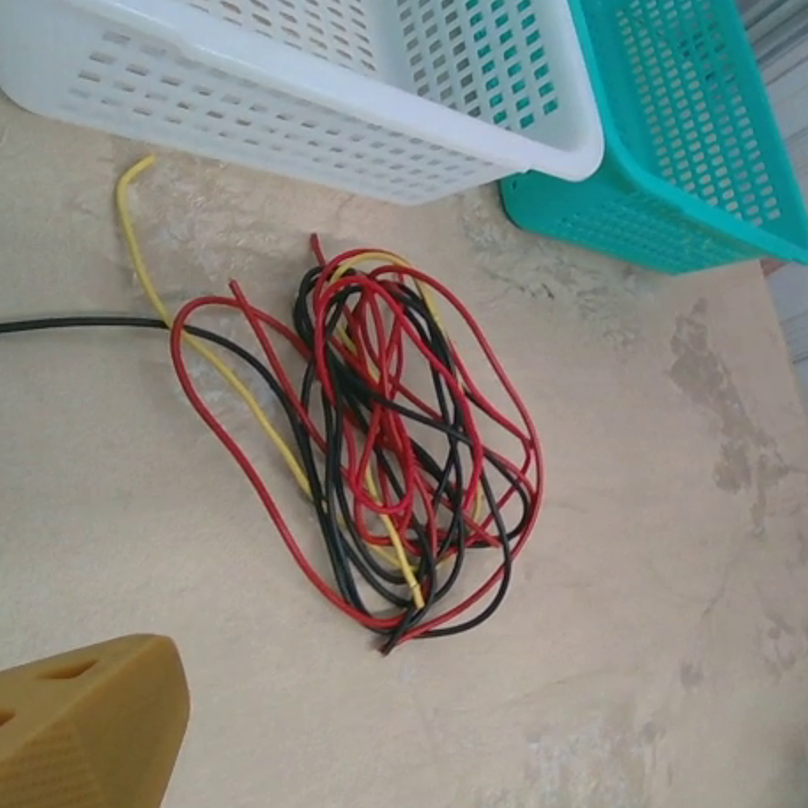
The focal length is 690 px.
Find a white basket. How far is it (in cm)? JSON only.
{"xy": [393, 92], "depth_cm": 23.7}
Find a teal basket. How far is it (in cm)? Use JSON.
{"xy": [633, 211], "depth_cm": 40.9}
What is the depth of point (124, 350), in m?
0.252
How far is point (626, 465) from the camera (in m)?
0.443
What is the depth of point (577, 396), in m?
0.431
